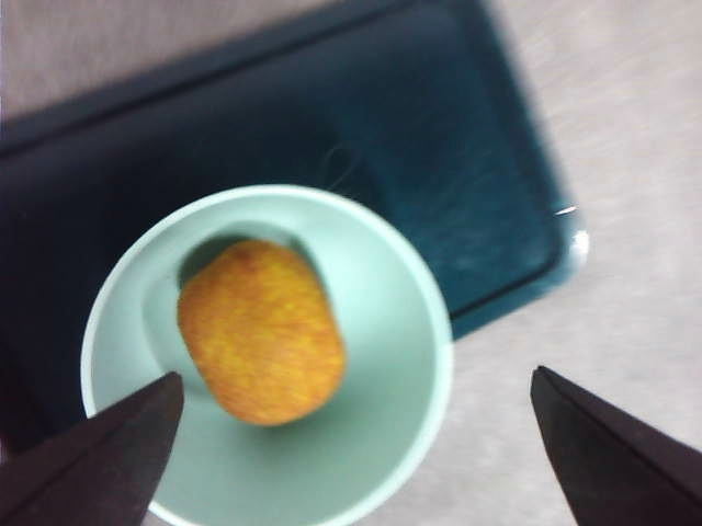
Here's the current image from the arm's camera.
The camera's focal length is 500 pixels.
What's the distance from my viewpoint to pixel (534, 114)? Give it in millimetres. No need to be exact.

247

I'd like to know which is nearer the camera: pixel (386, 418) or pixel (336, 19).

pixel (386, 418)

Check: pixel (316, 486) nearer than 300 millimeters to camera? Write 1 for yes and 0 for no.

1

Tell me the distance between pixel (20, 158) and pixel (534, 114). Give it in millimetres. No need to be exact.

231

